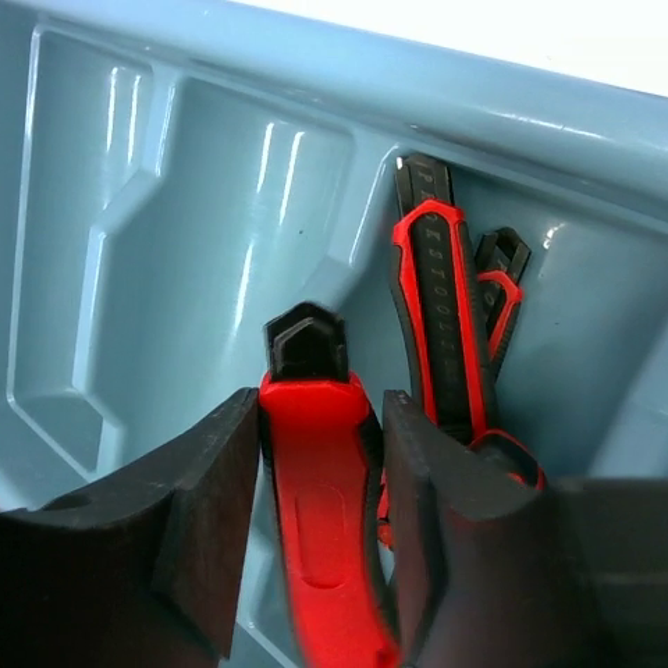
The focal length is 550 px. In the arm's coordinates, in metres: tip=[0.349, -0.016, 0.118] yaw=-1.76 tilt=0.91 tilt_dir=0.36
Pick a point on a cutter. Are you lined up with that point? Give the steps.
Cutter: pixel (317, 473)
Going straight down, the gripper lands at: (320, 401)
Gap right in the image ~ 0.009 m
Gap up in the image ~ -0.015 m
Image right, in the arm's axes = (cos(yaw), sin(yaw)) = (cos(-1.76), sin(-1.76)) = (-0.188, -0.982)
Image up, in the arm's axes = (-sin(yaw), cos(yaw)) = (0.982, -0.188)
Move = gap right * image right + gap up * image up = 0.009 * (-0.188, -0.982) + (-0.015) * (0.982, -0.188) = (-0.016, -0.006) m
New position = tip + move = (0.349, -0.016) + (-0.016, -0.006) = (0.333, -0.022) m
Length of the move = sqrt((-0.016)**2 + (-0.006)**2) = 0.017 m
Lined up (within 0.02 m)? 0.017 < 0.02, so yes
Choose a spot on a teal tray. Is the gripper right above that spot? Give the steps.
Teal tray: pixel (171, 183)
Going straight down, the gripper lands at: (320, 401)
Gap right in the image ~ -0.135 m
Gap up in the image ~ 0.076 m
Image right, in the arm's axes = (cos(yaw), sin(yaw)) = (cos(-1.76), sin(-1.76)) = (-0.188, -0.982)
Image up, in the arm's axes = (-sin(yaw), cos(yaw)) = (0.982, -0.188)
Move = gap right * image right + gap up * image up = -0.135 * (-0.188, -0.982) + 0.076 * (0.982, -0.188) = (0.100, 0.118) m
New position = tip + move = (0.349, -0.016) + (0.100, 0.118) = (0.449, 0.102) m
Length of the move = sqrt(0.100**2 + 0.118**2) = 0.155 m
Lined up (within 0.02 m)? 0.155 >= 0.02, so no
